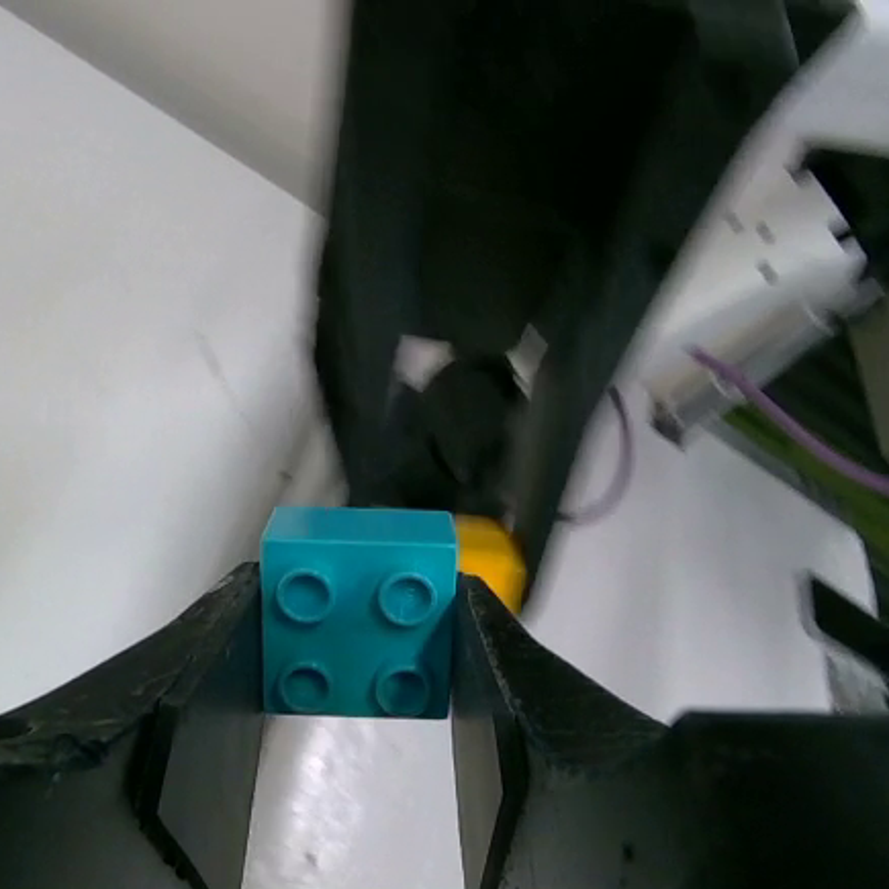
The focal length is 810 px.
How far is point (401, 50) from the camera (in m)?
0.140
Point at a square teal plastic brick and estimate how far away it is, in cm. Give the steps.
Location: (360, 581)
Edges: (355, 716), (360, 510)
Size in pixels = √((360 - 355)² + (716 - 510)²) = 206 px
Actual size ≈ 3.6 cm
Depth = focal length × actual size / size in pixels = 810 × 3.6 / 206 = 14.2 cm
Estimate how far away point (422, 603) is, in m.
0.134
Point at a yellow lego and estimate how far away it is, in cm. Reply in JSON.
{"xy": [487, 552], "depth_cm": 16.6}
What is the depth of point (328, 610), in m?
0.132
